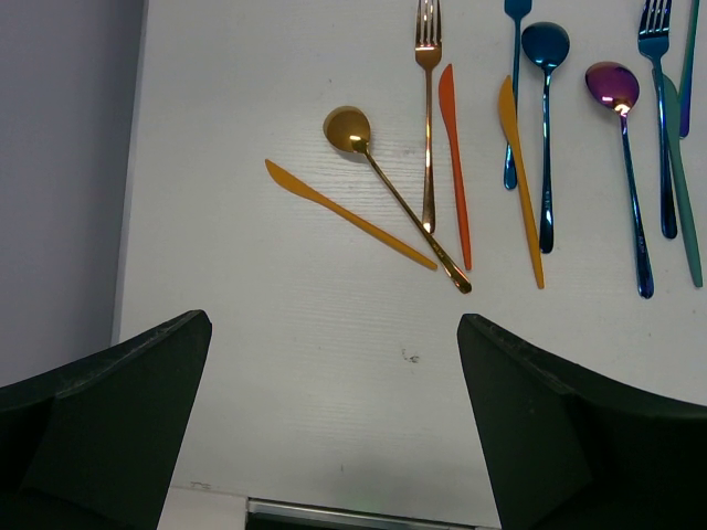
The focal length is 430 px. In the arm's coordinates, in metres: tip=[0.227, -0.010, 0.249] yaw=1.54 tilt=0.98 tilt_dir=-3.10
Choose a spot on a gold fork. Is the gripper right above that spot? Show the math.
Gold fork: pixel (428, 43)
Going straight down, the gripper lands at: (373, 315)
Error right in the picture ~ 0.051 m
Error up in the picture ~ 0.246 m
Picture right, in the arm's axes = (cos(yaw), sin(yaw)) = (cos(1.54), sin(1.54)) = (0.031, 1.000)
Picture up, in the arm's axes = (-sin(yaw), cos(yaw)) = (-1.000, 0.031)
Move = error right * picture right + error up * picture up = 0.051 * (0.031, 1.000) + 0.246 * (-1.000, 0.031) = (-0.244, 0.059) m
Goal = tip + move = (0.227, -0.010) + (-0.244, 0.059) = (-0.017, 0.049) m
Length of the move = sqrt((-0.244)**2 + 0.059**2) = 0.251 m
Lined up (within 0.02 m)? 0.251 >= 0.02, so no
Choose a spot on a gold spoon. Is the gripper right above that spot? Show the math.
Gold spoon: pixel (347, 127)
Going straight down, the gripper lands at: (373, 315)
Error right in the picture ~ -0.022 m
Error up in the picture ~ 0.168 m
Picture right, in the arm's axes = (cos(yaw), sin(yaw)) = (cos(1.54), sin(1.54)) = (0.031, 1.000)
Picture up, in the arm's axes = (-sin(yaw), cos(yaw)) = (-1.000, 0.031)
Move = error right * picture right + error up * picture up = -0.022 * (0.031, 1.000) + 0.168 * (-1.000, 0.031) = (-0.169, -0.017) m
Goal = tip + move = (0.227, -0.010) + (-0.169, -0.017) = (0.058, -0.027) m
Length of the move = sqrt((-0.169)**2 + (-0.017)**2) = 0.170 m
Lined up (within 0.02 m)? 0.170 >= 0.02, so no
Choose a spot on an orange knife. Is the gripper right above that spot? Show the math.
Orange knife: pixel (447, 105)
Going straight down, the gripper lands at: (373, 315)
Error right in the picture ~ 0.068 m
Error up in the picture ~ 0.188 m
Picture right, in the arm's axes = (cos(yaw), sin(yaw)) = (cos(1.54), sin(1.54)) = (0.031, 1.000)
Picture up, in the arm's axes = (-sin(yaw), cos(yaw)) = (-1.000, 0.031)
Move = error right * picture right + error up * picture up = 0.068 * (0.031, 1.000) + 0.188 * (-1.000, 0.031) = (-0.186, 0.074) m
Goal = tip + move = (0.227, -0.010) + (-0.186, 0.074) = (0.041, 0.064) m
Length of the move = sqrt((-0.186)**2 + 0.074**2) = 0.200 m
Lined up (within 0.02 m)? 0.200 >= 0.02, so no
